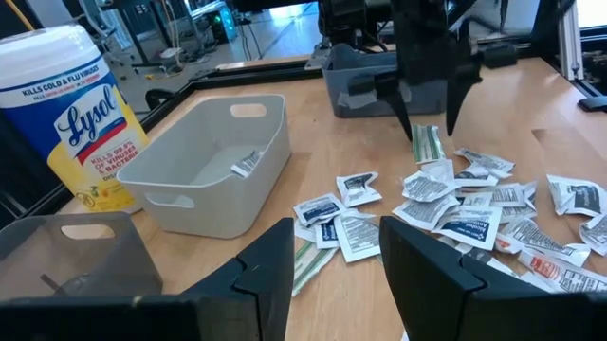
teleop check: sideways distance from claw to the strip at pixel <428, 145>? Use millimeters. 146 millimeters to the right
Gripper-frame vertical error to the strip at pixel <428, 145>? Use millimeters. 45 millimeters down
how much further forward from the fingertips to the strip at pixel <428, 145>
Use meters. 0.286 meters
